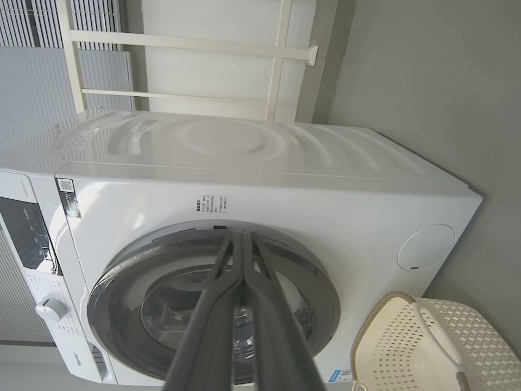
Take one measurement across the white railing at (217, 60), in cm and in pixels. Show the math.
Real size ~ 84.5 cm
Endpoints: (65, 60), (315, 60)
Size in the image = 315 - 65 = 250 px
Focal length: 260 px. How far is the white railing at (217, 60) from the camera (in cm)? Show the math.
Depth = focal length * real size / size in the image = 260 * 84.5 / 250 = 87.9 cm
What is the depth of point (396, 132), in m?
0.61
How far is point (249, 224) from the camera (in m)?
0.39
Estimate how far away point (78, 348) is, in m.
0.54
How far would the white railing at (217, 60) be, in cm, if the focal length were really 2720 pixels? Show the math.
Depth = focal length * real size / size in the image = 2720 * 84.5 / 250 = 919.4 cm
